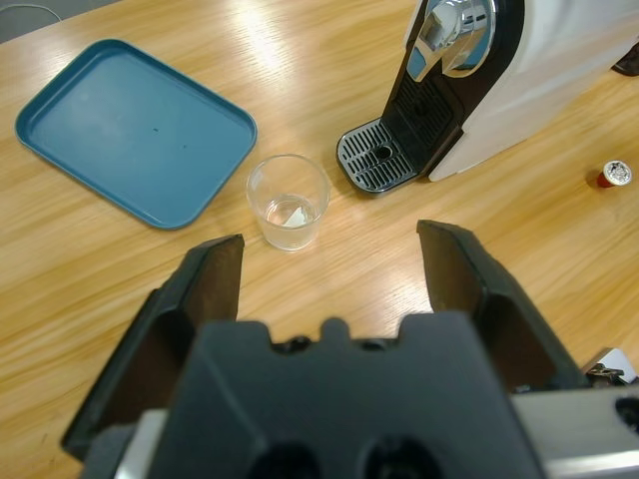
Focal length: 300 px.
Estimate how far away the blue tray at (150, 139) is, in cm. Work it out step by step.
True size ≈ 23.8 cm
Edge pixels: (52, 80), (223, 183)
Size in the image = √((223 - 52)² + (183 - 80)²) = 200 px
Depth = focal length × true size / size in the image = 300 × 23.8 / 200 = 35.7 cm
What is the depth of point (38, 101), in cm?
32.8
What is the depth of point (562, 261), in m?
0.361
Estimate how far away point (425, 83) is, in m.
0.265
